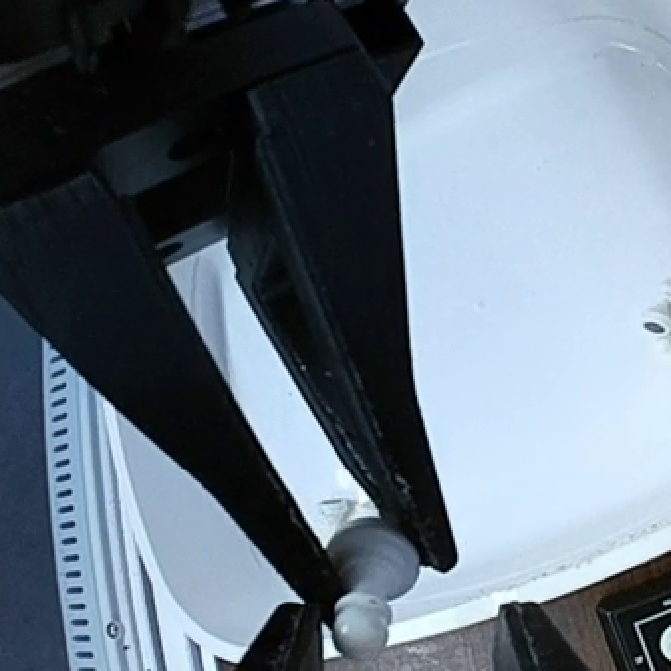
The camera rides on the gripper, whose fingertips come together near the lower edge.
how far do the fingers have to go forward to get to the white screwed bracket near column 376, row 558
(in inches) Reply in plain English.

Measured along the approach axis, the fingertips are short of the white screwed bracket near column 376, row 558 by 0.3 in.

